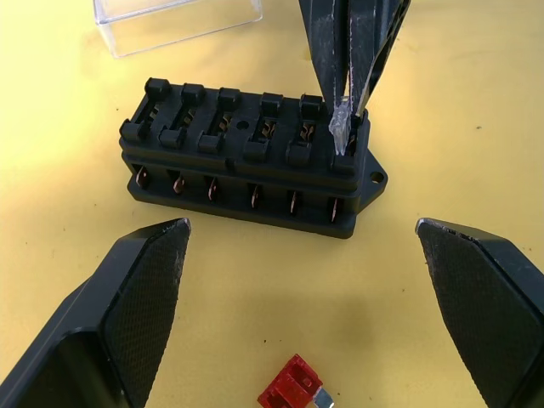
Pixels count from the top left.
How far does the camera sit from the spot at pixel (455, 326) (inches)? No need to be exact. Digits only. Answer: 3
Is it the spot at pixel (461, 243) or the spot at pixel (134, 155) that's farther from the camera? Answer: spot at pixel (134, 155)
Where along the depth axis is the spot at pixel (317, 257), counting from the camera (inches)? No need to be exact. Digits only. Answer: 6
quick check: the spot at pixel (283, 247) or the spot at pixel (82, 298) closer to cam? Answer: spot at pixel (82, 298)
